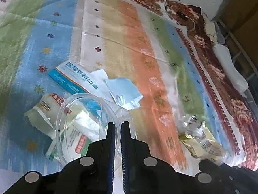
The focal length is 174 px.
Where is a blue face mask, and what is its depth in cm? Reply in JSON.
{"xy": [123, 93], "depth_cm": 42.5}
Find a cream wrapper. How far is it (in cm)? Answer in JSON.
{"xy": [46, 110], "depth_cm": 24.1}
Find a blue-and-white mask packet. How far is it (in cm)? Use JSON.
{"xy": [75, 77], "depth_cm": 37.8}
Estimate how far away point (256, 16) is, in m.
0.871
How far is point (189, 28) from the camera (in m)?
1.086
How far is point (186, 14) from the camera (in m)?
1.129
